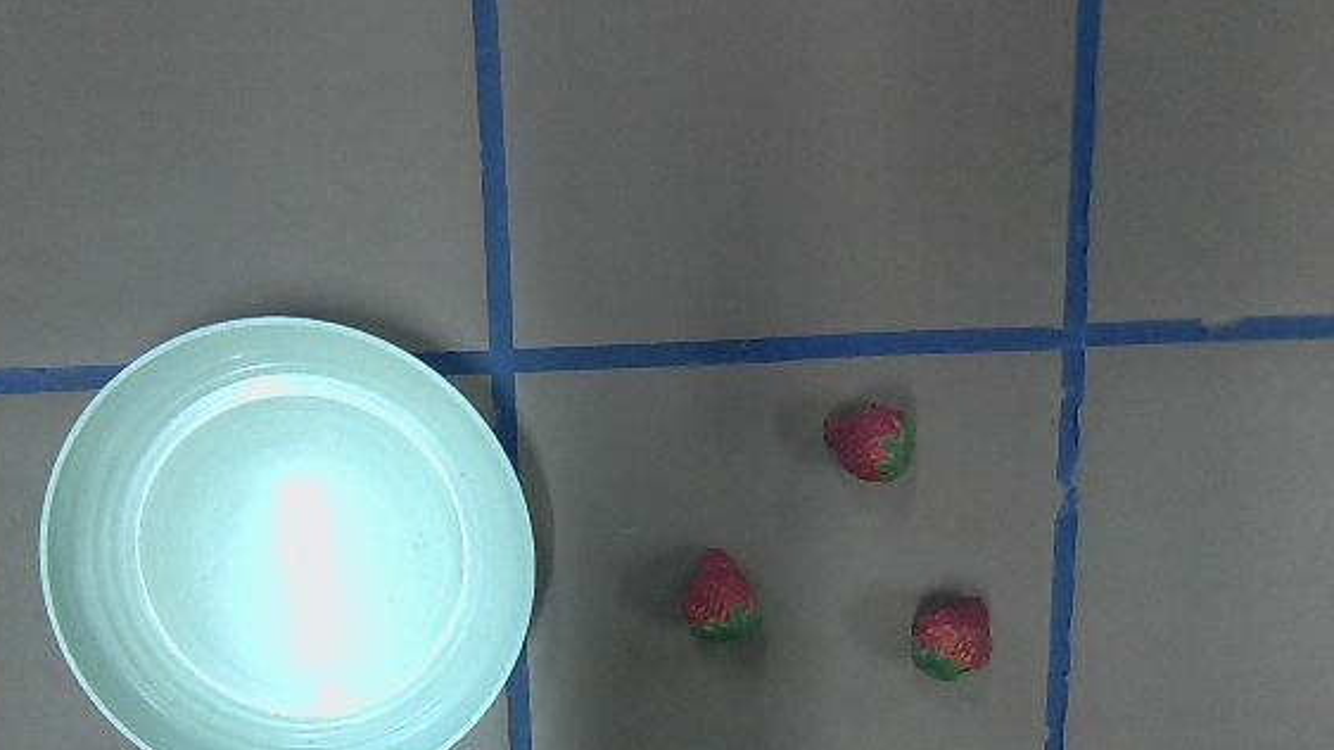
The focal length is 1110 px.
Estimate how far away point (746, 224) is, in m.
0.45
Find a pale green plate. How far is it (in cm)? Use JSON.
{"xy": [286, 532], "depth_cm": 46.0}
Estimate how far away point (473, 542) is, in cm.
45.9
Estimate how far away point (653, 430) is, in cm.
46.1
